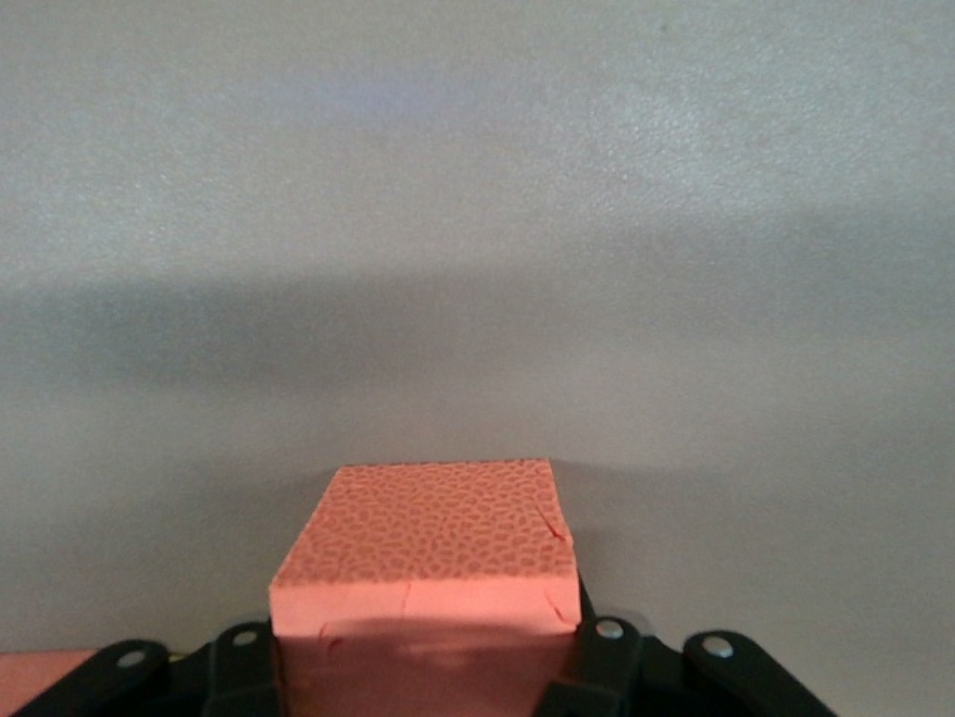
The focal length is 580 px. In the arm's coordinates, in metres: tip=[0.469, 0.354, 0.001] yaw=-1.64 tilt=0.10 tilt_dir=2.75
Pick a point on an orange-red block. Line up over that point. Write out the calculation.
Orange-red block: at (434, 545)
Going straight down, the gripper lands at: (444, 562)
Offset right in the picture ≈ 0.002 m
Offset up in the picture ≈ 0.029 m
Picture right, in the arm's axes = (cos(yaw), sin(yaw)) = (cos(-1.64), sin(-1.64)) = (-0.069, -0.998)
Picture up, in the arm's axes = (-sin(yaw), cos(yaw)) = (0.998, -0.069)
Move = offset right * picture right + offset up * picture up = 0.002 * (-0.069, -0.998) + 0.029 * (0.998, -0.069) = (0.029, -0.004) m
New position = tip + move = (0.469, 0.354) + (0.029, -0.004) = (0.498, 0.350) m
Distance to move = sqrt(0.029^2 + (-0.004)^2) = 0.029 m
Lined up before moving (within 0.02 m)? 0.029 >= 0.02, so no
